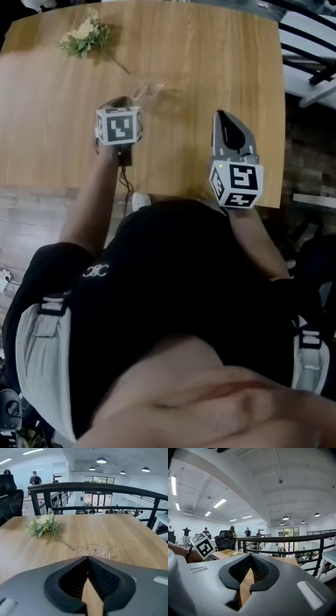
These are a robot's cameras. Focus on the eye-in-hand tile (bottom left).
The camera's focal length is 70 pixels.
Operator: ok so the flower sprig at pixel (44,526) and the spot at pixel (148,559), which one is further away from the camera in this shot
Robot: the flower sprig at pixel (44,526)
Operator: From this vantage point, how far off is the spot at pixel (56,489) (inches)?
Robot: approximately 23.3 in
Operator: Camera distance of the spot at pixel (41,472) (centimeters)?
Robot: approximately 343.6 cm
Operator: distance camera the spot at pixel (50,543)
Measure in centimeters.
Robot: approximately 36.6 cm
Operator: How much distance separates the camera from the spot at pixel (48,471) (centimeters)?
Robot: approximately 348.9 cm
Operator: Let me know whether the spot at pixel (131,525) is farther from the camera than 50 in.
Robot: no
